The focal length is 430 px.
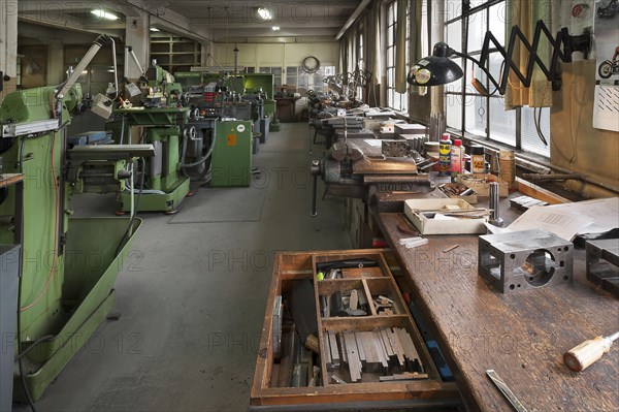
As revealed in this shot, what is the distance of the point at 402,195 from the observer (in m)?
1.79

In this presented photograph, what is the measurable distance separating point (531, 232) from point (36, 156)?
1693 mm

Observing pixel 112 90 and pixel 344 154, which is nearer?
pixel 344 154

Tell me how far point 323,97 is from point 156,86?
16.5 feet

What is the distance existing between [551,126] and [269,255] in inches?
74.7

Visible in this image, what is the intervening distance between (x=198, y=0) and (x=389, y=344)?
9282 millimetres

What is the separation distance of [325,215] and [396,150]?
1631 mm

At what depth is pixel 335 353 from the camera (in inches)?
42.0

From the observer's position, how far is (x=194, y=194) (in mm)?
4738

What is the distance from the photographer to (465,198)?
1.73 metres

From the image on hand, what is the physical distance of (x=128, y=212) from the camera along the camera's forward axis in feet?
12.9

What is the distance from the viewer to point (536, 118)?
2240mm

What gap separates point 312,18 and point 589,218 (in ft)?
36.6

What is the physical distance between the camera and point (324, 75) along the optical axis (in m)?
14.2

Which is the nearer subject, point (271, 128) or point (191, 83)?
point (191, 83)

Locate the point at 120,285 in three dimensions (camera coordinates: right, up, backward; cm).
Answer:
(-115, -48, -260)

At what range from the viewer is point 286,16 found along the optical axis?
1080cm

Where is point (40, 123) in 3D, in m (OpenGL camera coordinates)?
(-0.98, 0.30, -1.57)

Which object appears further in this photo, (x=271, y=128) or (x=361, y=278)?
(x=271, y=128)

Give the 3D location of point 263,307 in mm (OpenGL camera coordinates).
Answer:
(-249, -549, -2330)

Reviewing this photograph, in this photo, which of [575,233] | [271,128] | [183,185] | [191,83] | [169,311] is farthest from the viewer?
[271,128]

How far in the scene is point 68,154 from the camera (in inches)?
72.9

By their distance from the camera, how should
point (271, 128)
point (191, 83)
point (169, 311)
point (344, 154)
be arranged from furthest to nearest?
point (271, 128) → point (191, 83) → point (169, 311) → point (344, 154)
